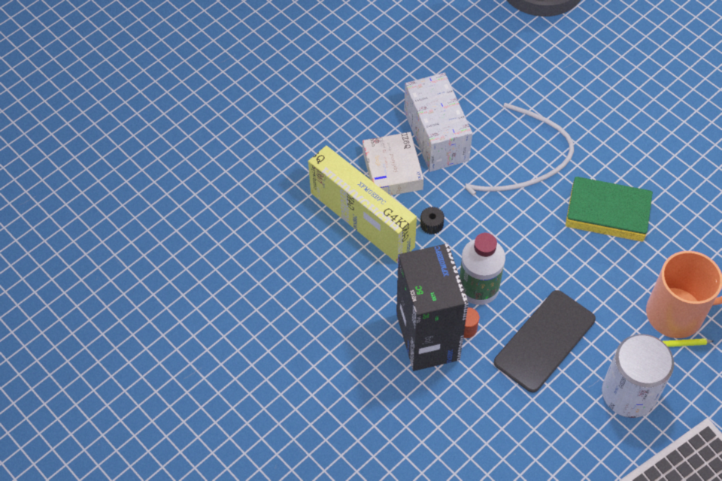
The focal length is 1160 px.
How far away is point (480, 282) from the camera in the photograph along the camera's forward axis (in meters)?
1.584

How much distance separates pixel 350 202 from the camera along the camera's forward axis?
5.420ft

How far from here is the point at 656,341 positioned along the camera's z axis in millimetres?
1486

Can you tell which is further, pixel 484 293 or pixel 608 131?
pixel 608 131

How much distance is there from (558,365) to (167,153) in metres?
0.669

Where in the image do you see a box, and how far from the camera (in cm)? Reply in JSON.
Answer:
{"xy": [362, 204], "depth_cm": 162.5}

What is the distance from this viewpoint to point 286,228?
5.602 feet

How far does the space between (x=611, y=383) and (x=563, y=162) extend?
15.19 inches

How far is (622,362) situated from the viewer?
147.2 centimetres

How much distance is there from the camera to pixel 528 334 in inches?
63.22

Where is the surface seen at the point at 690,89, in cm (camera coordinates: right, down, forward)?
(51.7, -23.7, 182.7)

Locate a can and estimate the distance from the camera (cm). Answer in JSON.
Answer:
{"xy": [637, 375], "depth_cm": 146.3}

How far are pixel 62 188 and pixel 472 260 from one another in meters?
0.635

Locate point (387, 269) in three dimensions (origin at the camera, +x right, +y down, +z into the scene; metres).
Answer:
(0.038, 0.042, 1.670)

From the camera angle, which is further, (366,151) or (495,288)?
(366,151)

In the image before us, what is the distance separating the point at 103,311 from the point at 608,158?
2.561 feet

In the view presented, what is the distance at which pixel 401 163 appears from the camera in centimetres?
172.7

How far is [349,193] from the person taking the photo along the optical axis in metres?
1.634
